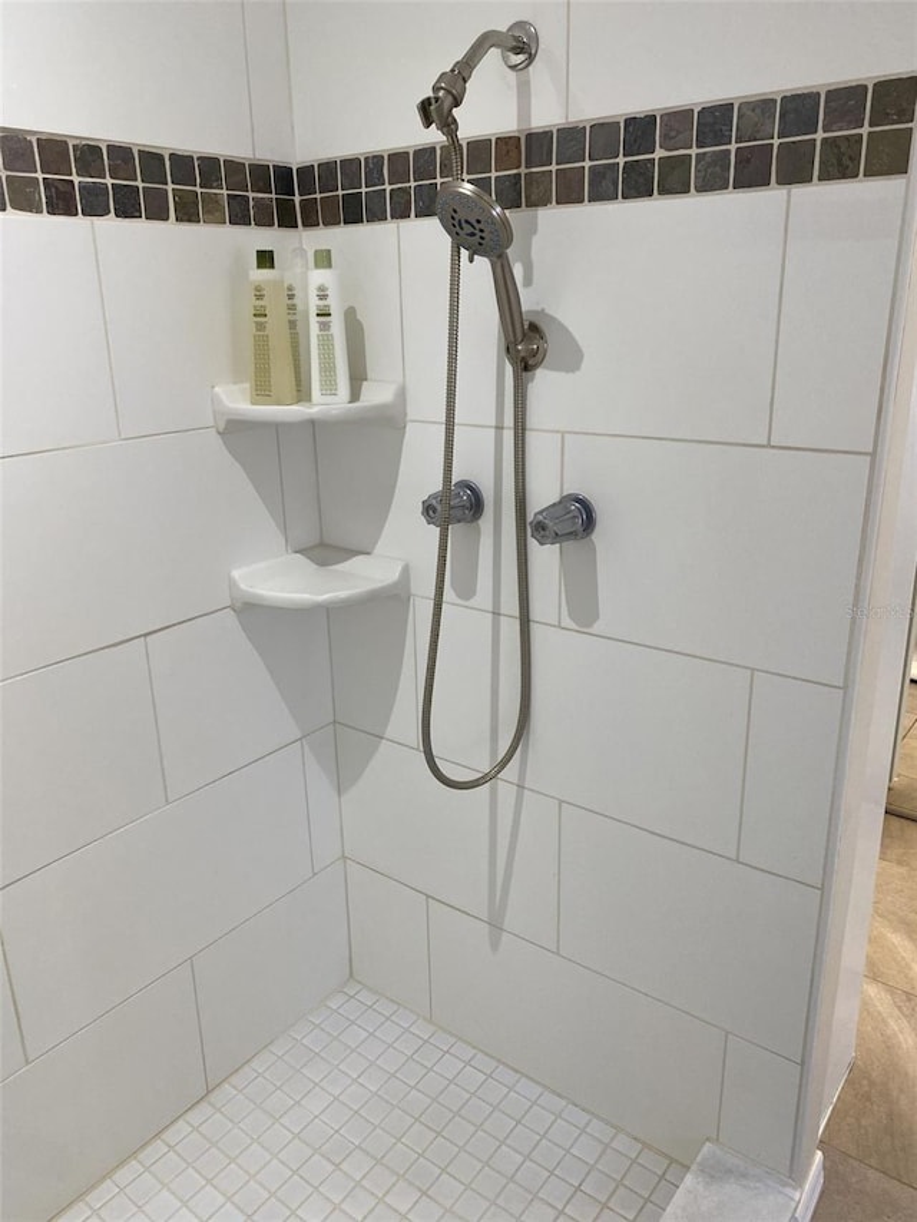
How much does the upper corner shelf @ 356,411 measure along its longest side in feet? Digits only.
0.9
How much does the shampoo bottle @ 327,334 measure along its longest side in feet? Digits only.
0.7
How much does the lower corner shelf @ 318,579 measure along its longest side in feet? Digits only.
0.9
